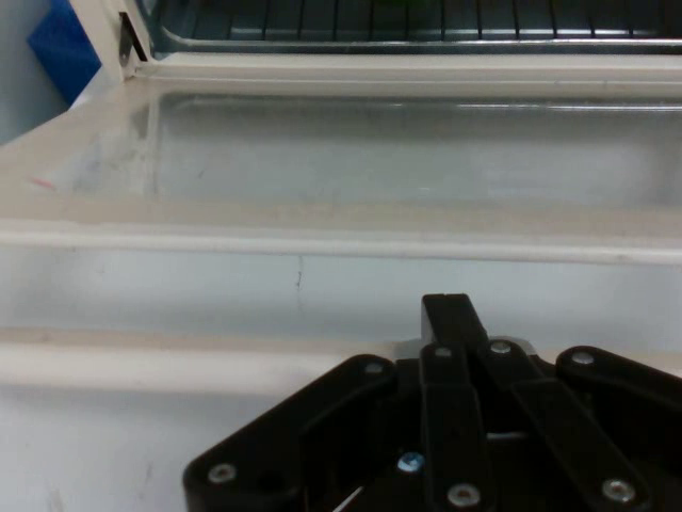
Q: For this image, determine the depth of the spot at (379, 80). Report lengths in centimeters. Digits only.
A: 43.3
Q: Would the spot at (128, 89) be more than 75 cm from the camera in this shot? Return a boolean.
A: false
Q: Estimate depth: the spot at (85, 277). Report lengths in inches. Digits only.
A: 16.3
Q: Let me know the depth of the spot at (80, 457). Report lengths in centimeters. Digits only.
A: 35.6
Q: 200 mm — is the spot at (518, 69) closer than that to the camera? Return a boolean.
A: false
